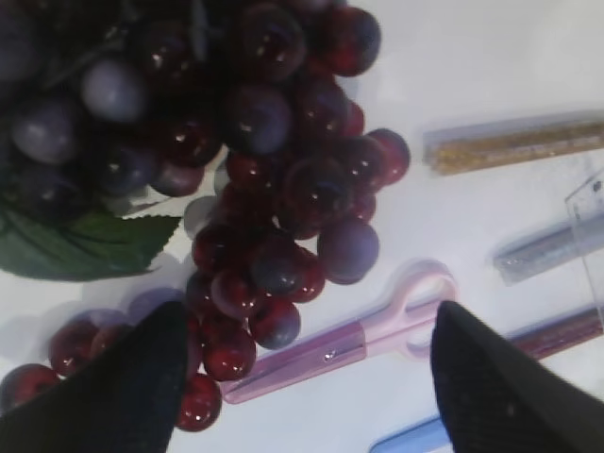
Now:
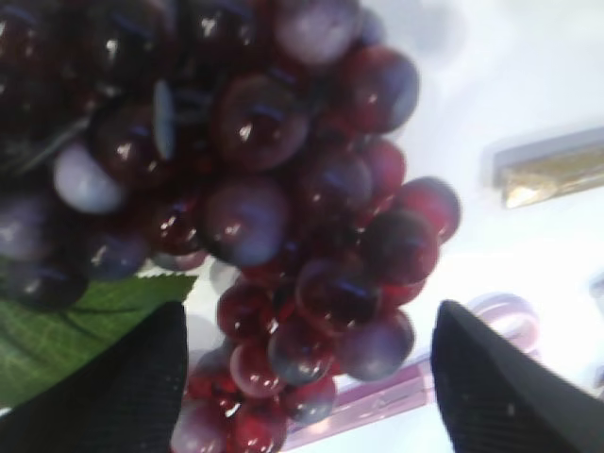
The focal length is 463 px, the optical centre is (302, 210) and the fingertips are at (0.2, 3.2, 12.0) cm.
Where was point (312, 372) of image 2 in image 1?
[289, 283]
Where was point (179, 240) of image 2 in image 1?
[188, 153]
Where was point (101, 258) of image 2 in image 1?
[119, 164]
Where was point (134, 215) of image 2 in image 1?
[149, 130]
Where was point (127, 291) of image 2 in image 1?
[116, 229]
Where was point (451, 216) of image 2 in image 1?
[402, 160]
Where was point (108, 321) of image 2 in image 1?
[101, 247]
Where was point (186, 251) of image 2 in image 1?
[193, 164]
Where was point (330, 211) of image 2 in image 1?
[319, 126]
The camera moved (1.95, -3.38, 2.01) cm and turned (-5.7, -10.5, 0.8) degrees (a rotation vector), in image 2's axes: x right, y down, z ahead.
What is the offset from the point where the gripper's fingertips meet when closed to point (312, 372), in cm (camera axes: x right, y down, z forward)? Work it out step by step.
In image 1: (289, 283)
Lens distortion: small
Corrected for the turn = (289, 283) rotated by (5.7, 10.5, -0.8) degrees = (375, 236)
Disparity in y = 236 - 372 = -136 px
Pixels from centre = 236 - 210 = 26 px
Depth = (focal length × move down - pixels from centre × move ahead) / disparity = (463 × (-3.38) - 26 × 2.01) / (-136) = (-1564.94 - 52.26) / (-136) = -1617.2 / (-136) = 11.9 cm
Right of the camera = (x - centre x) × depth / focal length = (312 - 302) × 11.9 / 463 = 0.3 cm
Down from the camera = (y - centre y) × depth / focal length = (372 - 210) × 11.9 / 463 = 4.2 cm
Offset = (right, down, depth) - fingertips = (0.3, 4.2, 11.9) - (0.2, 3.2, 12.0) = (0.1, 1.0, -0.1) cm
Between the fingers? yes
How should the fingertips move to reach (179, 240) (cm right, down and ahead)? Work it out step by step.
In image 1: (188, 153)
Lens distortion: small
Corrected for the turn = (188, 153) rotated by (5.7, 10.5, -0.8) degrees = (273, 109)
Disparity in y = 109 - 240 = -131 px
Pixels from centre = 109 - 210 = -101 px
Depth = (focal length × move down - pixels from centre × move ahead) / disparity = (463 × (-3.38) - (-101) × 2.01) / (-131) = (-1564.94 - (-203.01)) / (-131) = -1361.93 / (-131) = 10.4 cm
Right of the camera = (x - centre x) × depth / focal length = (179 - 302) × 10.4 / 463 = -2.8 cm
Down from the camera = (y - centre y) × depth / focal length = (240 - 210) × 10.4 / 463 = 0.7 cm
Offset = (right, down, depth) - fingertips = (-2.8, 0.7, 10.4) - (0.2, 3.2, 12.0) = (-3.0, -2.5, -1.6) cm
Between the fingers? no
